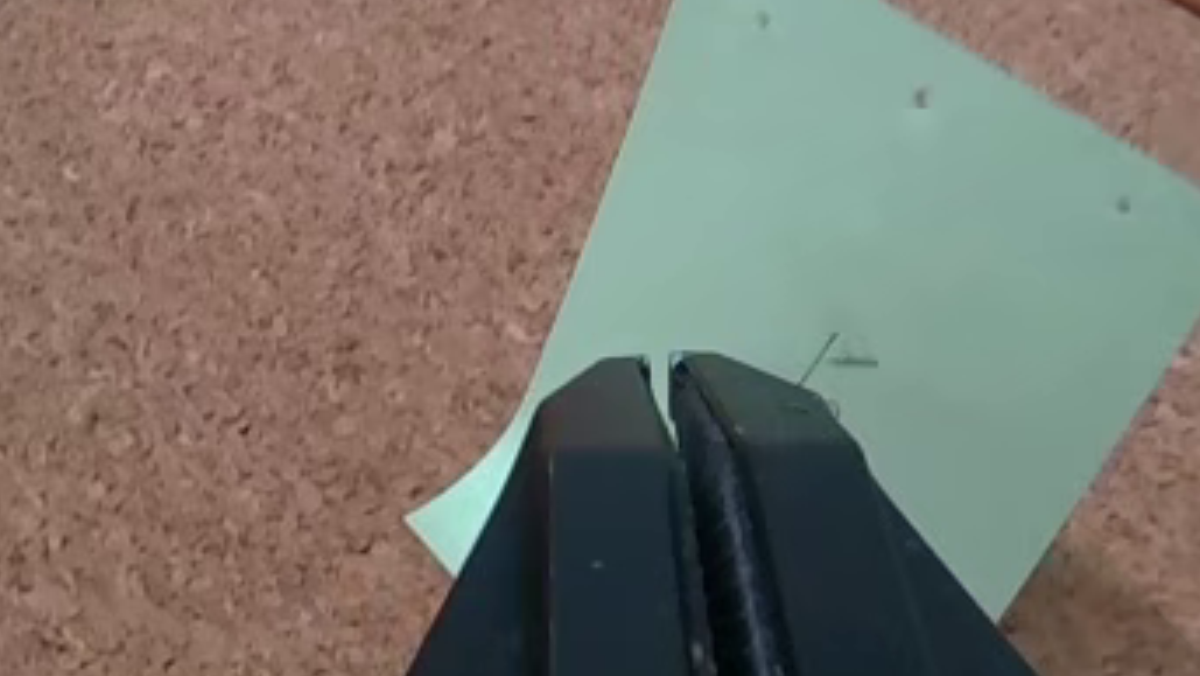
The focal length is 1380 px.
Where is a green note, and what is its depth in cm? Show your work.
Pixel: (893, 208)
Endpoints: (590, 240), (1066, 521)
Size in pixels = √((1066 − 590)² + (521 − 240)²) = 553 px
Actual size ≈ 4.5 cm
Depth = focal length × actual size ÷ size in pixels = 1380 × 4.5 ÷ 553 = 11.2 cm
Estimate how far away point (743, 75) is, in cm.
11.3
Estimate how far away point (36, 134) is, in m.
0.175
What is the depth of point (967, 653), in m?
0.067
